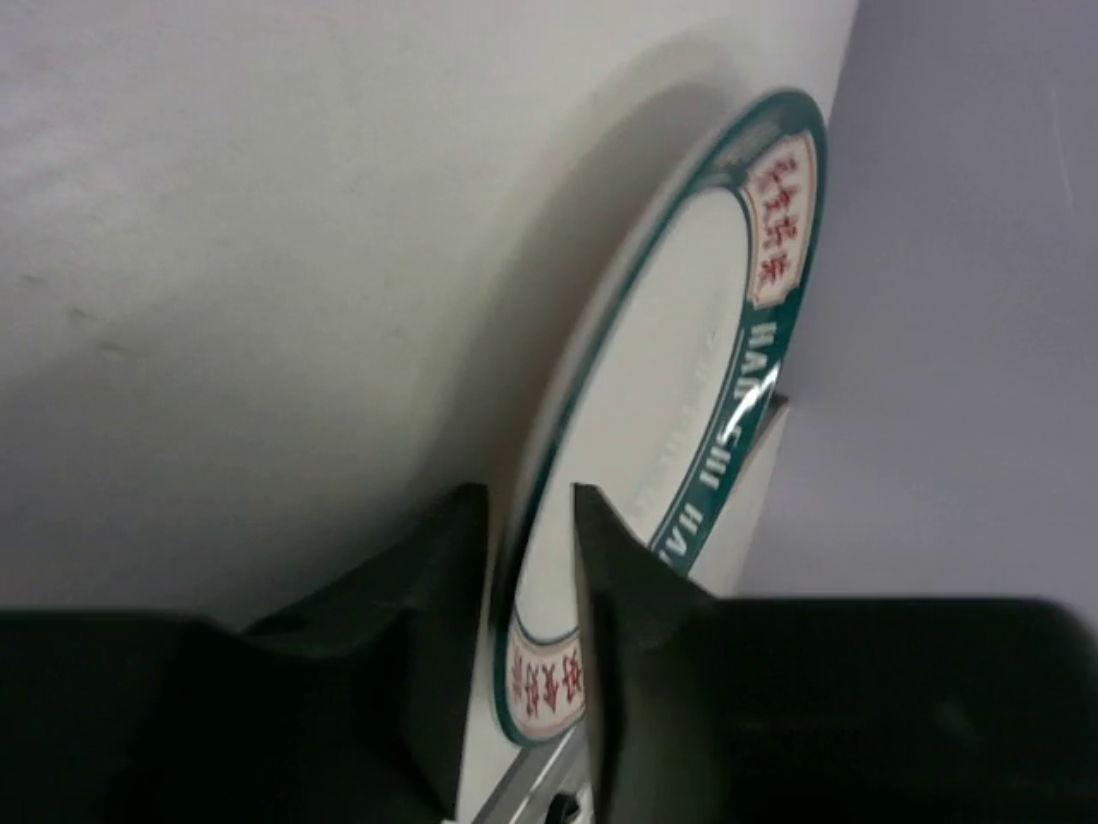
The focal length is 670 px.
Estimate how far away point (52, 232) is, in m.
0.06
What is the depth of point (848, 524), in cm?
50.2
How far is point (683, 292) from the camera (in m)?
0.20
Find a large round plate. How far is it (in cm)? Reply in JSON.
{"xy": [649, 416], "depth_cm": 22.4}
